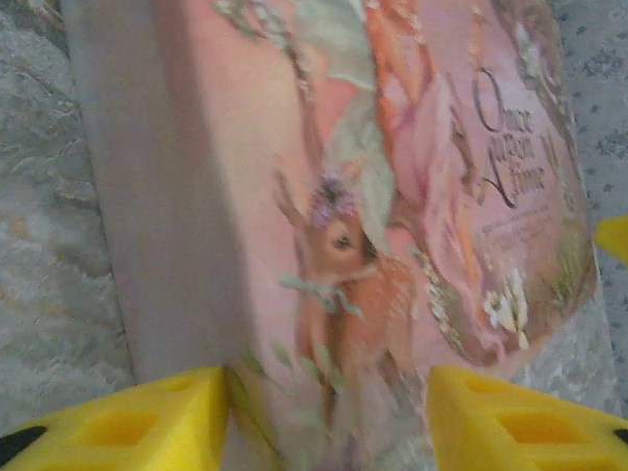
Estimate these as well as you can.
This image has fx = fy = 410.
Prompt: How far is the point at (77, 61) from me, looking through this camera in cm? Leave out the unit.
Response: 14.0

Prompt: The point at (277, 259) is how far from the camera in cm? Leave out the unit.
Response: 8.7

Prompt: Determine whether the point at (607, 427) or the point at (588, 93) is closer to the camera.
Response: point at (607, 427)

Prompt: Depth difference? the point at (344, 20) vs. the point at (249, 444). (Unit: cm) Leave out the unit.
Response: 2.1

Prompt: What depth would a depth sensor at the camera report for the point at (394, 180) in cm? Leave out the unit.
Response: 11.8

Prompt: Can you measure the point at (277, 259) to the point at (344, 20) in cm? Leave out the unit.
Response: 6.9

